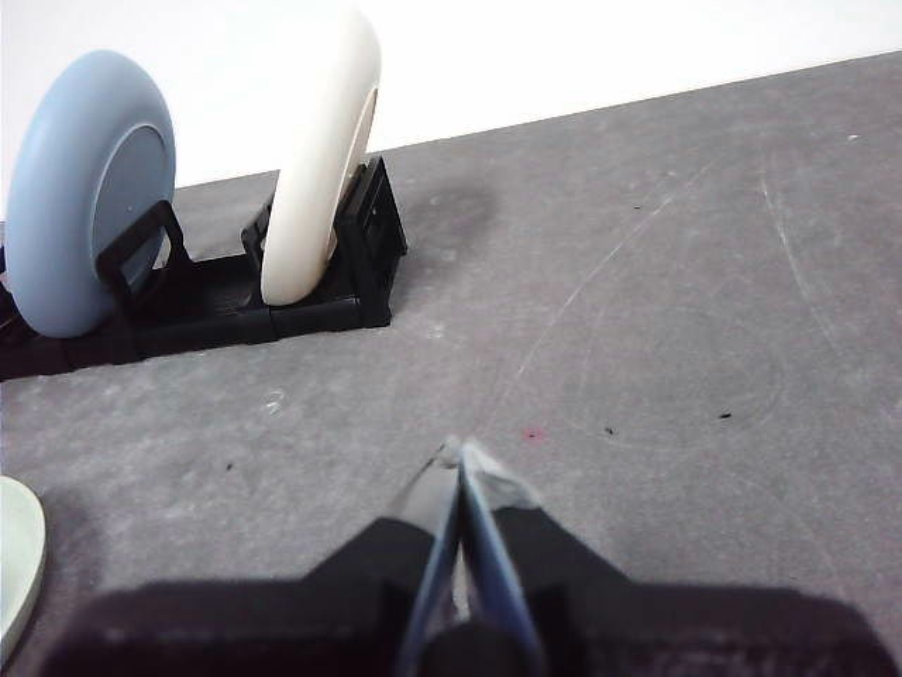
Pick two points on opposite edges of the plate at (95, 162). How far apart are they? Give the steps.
Real size ≈ 17.3 cm
Edge pixels: (22, 314), (145, 73)
Apparent size = √((145 − 22)² + (314 − 73)²) = 271 px
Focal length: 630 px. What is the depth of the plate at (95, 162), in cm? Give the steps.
Distance = focal length × real size ÷ apparent size = 630 × 17.3 ÷ 271 = 40.2 cm
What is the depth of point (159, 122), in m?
0.454
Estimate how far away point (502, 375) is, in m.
0.355
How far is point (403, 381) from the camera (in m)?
0.370
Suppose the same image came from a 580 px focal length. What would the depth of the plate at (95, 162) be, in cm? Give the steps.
Distance = focal length × real size ÷ apparent size = 580 × 17.3 ÷ 271 = 37.0 cm
